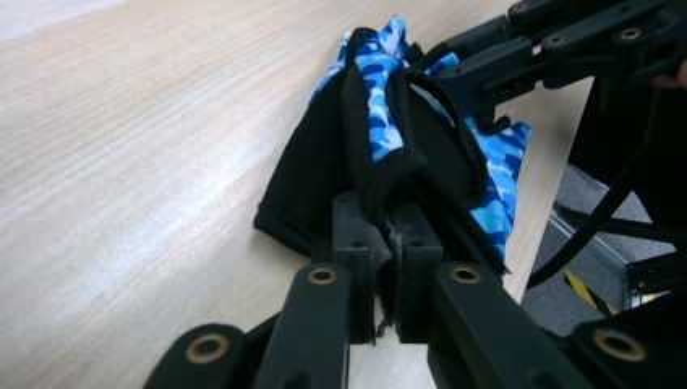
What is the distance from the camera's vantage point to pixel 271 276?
0.107 m

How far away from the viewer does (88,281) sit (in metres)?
0.089

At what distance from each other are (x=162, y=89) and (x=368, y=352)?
4.36 inches

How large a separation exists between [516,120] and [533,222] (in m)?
0.061

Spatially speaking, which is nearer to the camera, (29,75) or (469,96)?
(29,75)

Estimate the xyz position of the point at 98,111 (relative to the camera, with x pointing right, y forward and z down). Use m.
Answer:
(-0.077, 0.109, -0.026)

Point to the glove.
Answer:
[405, 138]

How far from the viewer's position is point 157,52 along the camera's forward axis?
127 millimetres

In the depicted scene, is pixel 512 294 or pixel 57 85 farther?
pixel 512 294

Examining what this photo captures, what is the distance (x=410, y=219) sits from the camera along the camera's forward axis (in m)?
0.076

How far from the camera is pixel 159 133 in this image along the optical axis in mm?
114

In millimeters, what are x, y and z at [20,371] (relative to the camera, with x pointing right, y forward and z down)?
(-71, 77, 39)

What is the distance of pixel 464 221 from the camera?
0.091 metres

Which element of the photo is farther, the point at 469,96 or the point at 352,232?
the point at 469,96

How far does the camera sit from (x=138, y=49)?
125 millimetres

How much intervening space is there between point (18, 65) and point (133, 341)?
0.298 ft

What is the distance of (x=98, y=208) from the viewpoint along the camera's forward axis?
97mm

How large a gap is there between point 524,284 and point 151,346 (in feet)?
0.436
